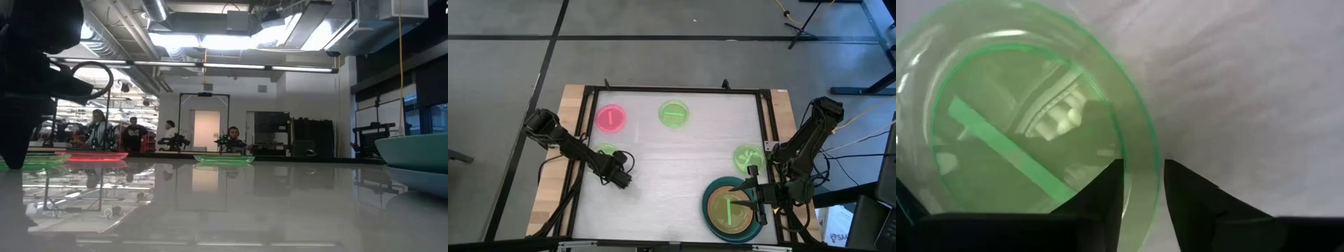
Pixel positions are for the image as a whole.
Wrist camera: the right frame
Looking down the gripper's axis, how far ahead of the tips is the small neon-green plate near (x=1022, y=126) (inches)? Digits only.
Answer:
0.9
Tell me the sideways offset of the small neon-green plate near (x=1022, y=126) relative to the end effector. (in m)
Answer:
0.067 left
